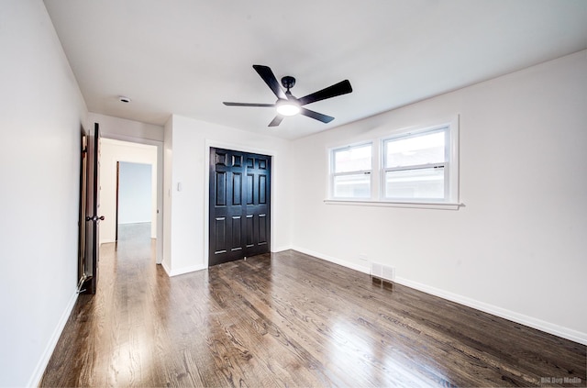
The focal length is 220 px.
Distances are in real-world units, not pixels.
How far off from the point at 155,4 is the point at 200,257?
10.6 feet

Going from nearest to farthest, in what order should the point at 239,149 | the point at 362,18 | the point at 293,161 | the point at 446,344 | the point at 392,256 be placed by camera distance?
the point at 362,18, the point at 446,344, the point at 392,256, the point at 239,149, the point at 293,161

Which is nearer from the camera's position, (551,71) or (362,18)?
(362,18)

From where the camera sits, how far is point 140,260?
4.05 m

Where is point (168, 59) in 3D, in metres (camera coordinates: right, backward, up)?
(-1.15, -2.02, 1.24)

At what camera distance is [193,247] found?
11.6ft

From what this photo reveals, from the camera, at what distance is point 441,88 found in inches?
101

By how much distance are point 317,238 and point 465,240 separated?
239 centimetres

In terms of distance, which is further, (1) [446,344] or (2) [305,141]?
(2) [305,141]

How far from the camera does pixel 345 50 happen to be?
1.91 metres

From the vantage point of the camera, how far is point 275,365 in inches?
63.3

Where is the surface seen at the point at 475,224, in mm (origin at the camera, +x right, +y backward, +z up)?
(2036, -2457, -339)

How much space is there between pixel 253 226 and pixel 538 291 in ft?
12.7

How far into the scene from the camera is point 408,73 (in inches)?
88.9

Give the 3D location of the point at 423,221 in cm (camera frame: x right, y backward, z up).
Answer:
(169, -287, -36)

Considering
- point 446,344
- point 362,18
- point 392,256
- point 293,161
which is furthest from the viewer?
point 293,161

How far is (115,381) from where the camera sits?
1451 millimetres

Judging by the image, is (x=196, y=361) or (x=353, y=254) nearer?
(x=196, y=361)

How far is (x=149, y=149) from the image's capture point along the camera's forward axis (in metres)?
6.31

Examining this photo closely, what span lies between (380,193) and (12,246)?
3585 mm

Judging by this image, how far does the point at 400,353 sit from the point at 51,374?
251 centimetres

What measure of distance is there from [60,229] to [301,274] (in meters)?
2.80

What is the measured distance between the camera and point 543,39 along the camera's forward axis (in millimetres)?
1778
